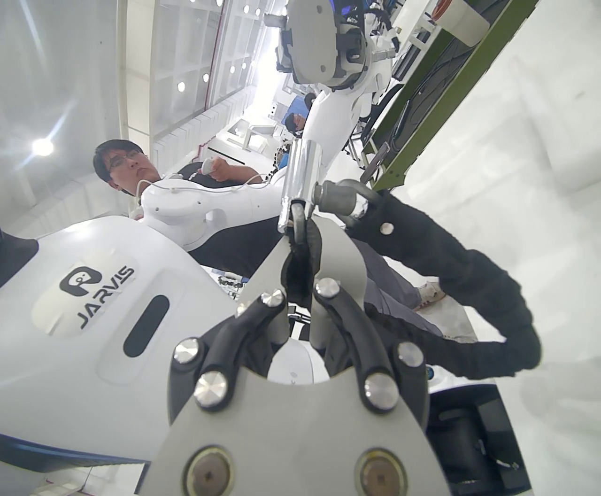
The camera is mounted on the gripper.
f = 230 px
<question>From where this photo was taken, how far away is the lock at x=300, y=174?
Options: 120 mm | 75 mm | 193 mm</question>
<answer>120 mm</answer>
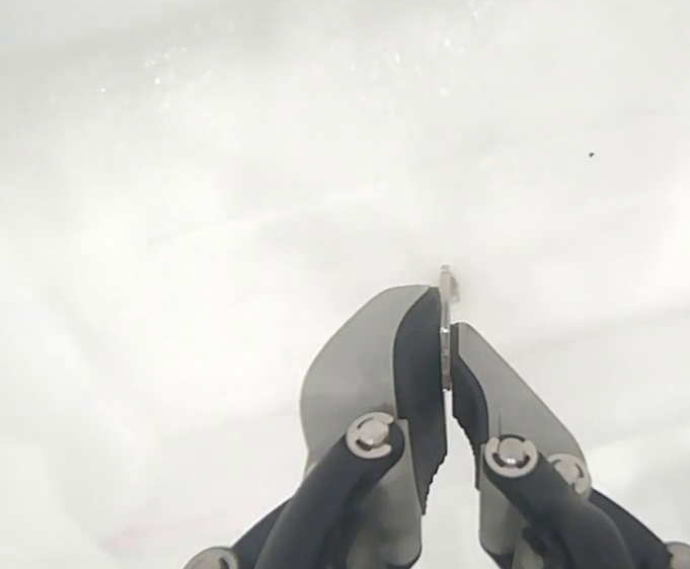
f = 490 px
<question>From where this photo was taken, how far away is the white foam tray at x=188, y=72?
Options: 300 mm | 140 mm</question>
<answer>140 mm</answer>
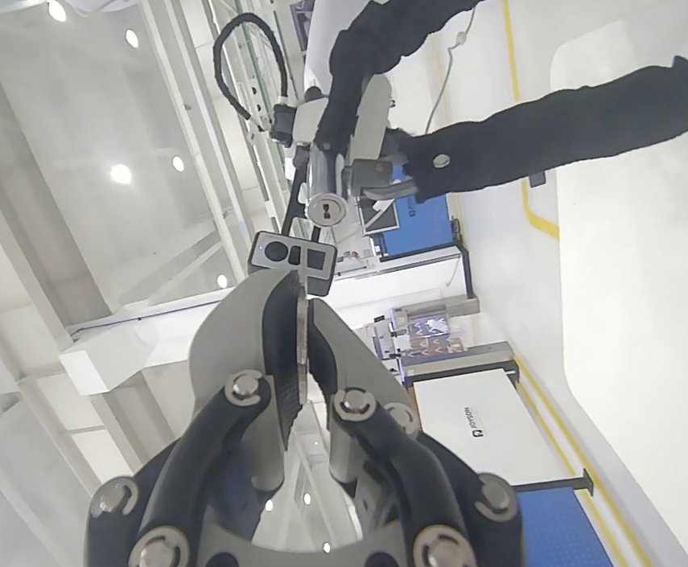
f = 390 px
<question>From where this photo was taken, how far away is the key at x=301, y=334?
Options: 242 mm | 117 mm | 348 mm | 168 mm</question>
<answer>117 mm</answer>
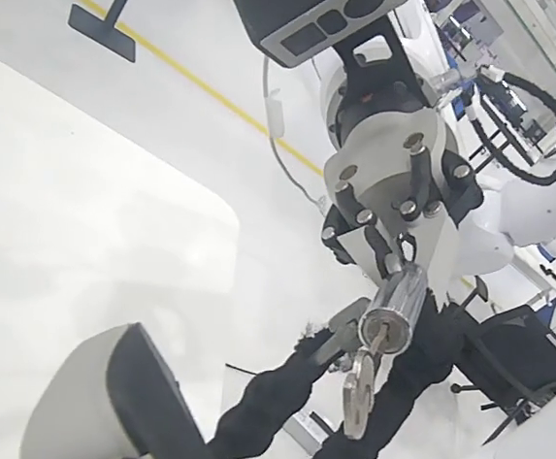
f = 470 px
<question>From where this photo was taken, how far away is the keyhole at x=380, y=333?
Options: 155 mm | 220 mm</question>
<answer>155 mm</answer>
